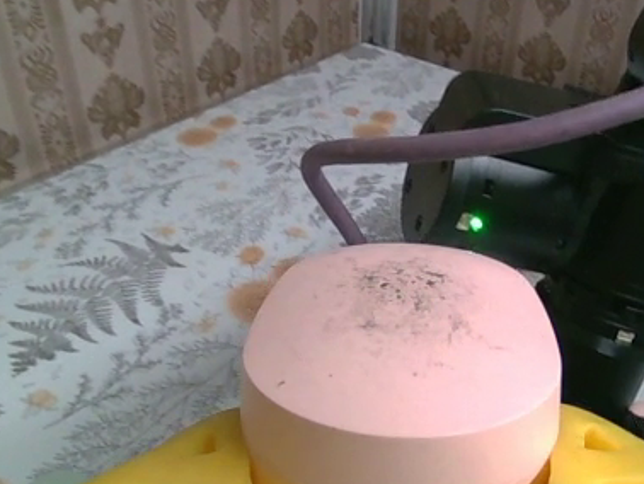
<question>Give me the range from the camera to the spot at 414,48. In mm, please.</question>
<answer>about 963 millimetres</answer>
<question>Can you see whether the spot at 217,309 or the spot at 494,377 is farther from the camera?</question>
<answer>the spot at 217,309</answer>
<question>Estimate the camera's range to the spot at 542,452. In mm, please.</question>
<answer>about 71 millimetres</answer>
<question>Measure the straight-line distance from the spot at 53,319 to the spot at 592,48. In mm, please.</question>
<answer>about 662 millimetres</answer>
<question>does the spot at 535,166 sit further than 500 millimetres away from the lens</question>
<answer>no</answer>
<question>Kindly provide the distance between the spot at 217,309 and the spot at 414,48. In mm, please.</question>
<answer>about 615 millimetres</answer>
